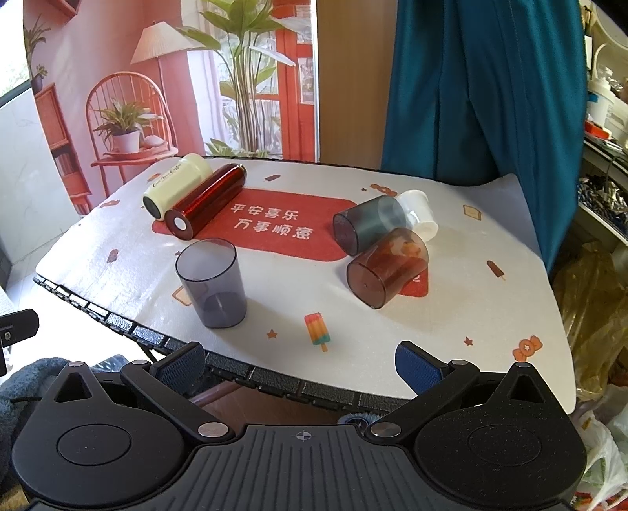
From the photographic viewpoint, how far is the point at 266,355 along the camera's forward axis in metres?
0.32

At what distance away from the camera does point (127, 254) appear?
448 mm

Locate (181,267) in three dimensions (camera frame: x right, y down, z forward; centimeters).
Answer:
(-12.6, -0.7, 29.5)

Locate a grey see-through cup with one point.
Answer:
[212, 285]

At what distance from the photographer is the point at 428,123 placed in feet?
1.62

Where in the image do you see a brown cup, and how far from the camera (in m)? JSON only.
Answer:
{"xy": [387, 267], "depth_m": 0.321}

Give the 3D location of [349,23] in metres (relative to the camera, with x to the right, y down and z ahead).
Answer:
(0.114, -0.585, 0.493)

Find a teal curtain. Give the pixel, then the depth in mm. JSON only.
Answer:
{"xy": [471, 87], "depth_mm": 360}

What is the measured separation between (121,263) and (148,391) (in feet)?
1.48

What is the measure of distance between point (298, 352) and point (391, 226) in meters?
0.22

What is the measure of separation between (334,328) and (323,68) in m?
0.70

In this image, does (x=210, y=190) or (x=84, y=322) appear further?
(x=84, y=322)

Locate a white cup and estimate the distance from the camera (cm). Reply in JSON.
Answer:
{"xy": [420, 214], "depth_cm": 40.3}

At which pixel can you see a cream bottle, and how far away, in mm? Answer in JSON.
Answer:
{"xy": [177, 191], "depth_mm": 492}

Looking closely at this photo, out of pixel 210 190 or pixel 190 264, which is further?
pixel 210 190

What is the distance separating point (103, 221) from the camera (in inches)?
21.14

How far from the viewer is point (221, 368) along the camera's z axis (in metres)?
0.30

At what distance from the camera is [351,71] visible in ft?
1.91

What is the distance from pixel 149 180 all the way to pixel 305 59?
53.6cm

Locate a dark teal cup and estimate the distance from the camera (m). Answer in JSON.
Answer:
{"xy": [367, 228], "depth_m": 0.385}

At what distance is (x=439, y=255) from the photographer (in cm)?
41.4

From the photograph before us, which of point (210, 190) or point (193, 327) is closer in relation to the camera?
point (193, 327)

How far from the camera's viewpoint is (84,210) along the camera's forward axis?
1.13 m
